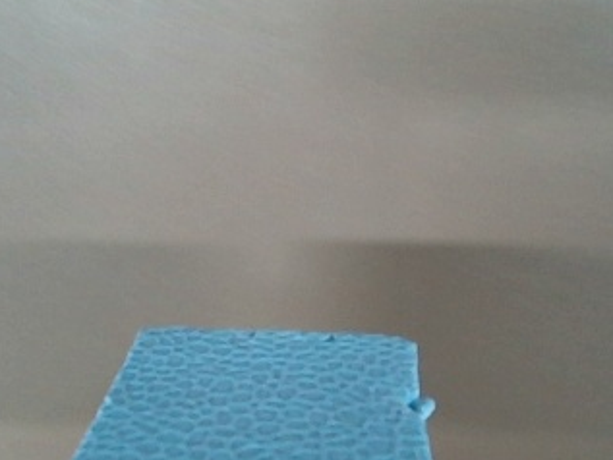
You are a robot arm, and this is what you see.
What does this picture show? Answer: A light blue, foam-like piece with a pebbled texture juts in from the bottom edge in front of a plain, blurry grey-brown surface.
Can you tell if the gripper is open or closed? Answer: No, no gripper fingers can be clearly made out in this view, so I can't tell.
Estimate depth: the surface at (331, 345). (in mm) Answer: About 151 mm.
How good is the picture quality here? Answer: Dim, soft and a little grainy.
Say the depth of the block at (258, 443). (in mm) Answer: I'd say 120 mm.
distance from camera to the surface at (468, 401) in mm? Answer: Roughly 261 mm.
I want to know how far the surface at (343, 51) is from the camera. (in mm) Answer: Estimated at 233 mm.
